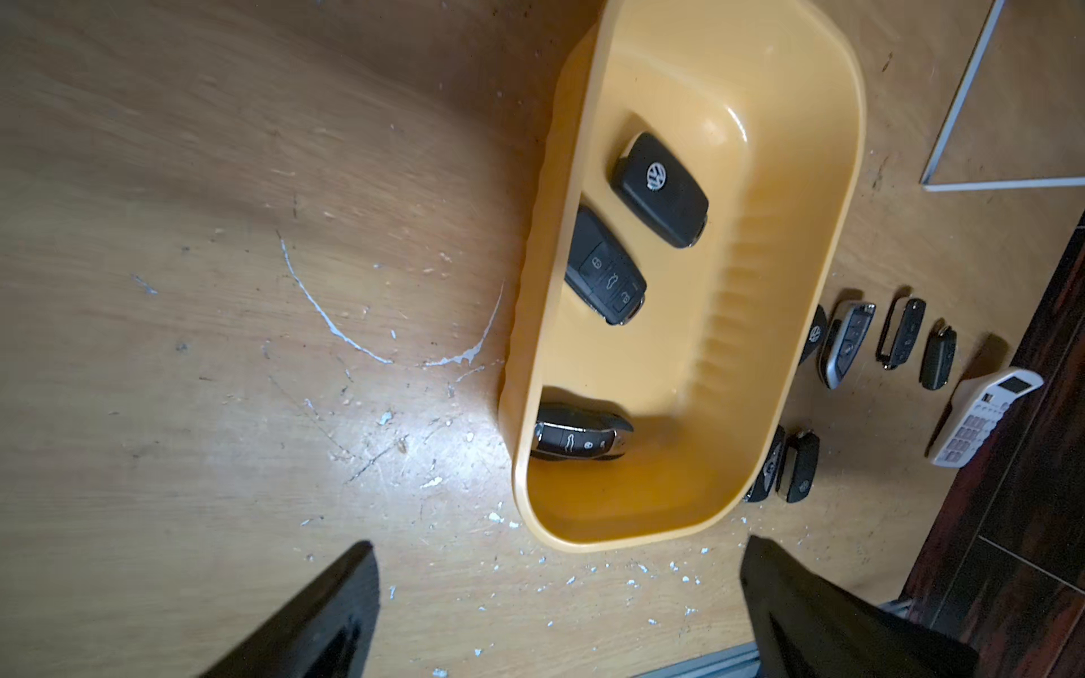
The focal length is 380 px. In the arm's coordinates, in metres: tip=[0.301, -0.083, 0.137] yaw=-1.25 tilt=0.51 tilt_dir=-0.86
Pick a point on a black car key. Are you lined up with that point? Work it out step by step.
Black car key: at (657, 187)
Spot straight below the gripper: (444, 379)
Offset right in the image ≈ 0.120 m
Offset up in the image ≈ 0.094 m
Image right, in the arm's axes = (cos(yaw), sin(yaw)) = (cos(-1.25), sin(-1.25)) = (0.315, -0.949)
Image up, in the arm's axes = (-sin(yaw), cos(yaw)) = (0.949, 0.315)
Move = offset right × image right + offset up × image up = 0.120 × (0.315, -0.949) + 0.094 × (0.949, 0.315) = (0.127, -0.084) m
Goal = tip + move = (0.301, -0.083) + (0.127, -0.084) = (0.428, -0.167) m
Distance to move = √(0.127² + (-0.084)²) = 0.152 m
Lined up (within 0.02 m)? 0.152 ≥ 0.02, so no
